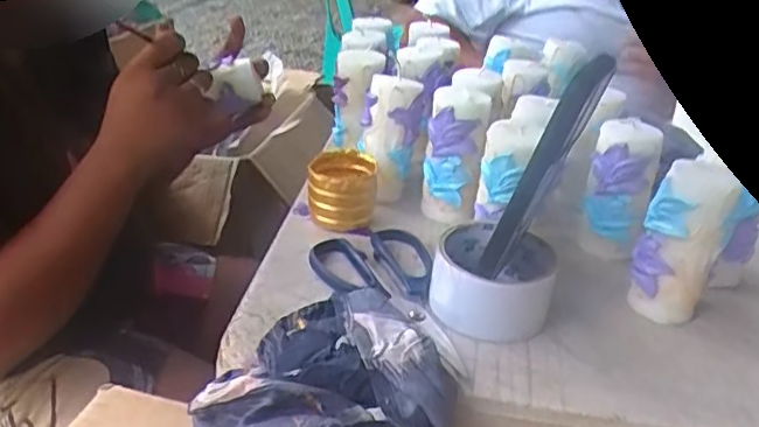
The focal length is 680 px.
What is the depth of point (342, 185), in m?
0.55
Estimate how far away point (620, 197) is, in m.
0.54
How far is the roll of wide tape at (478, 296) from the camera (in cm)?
48.0
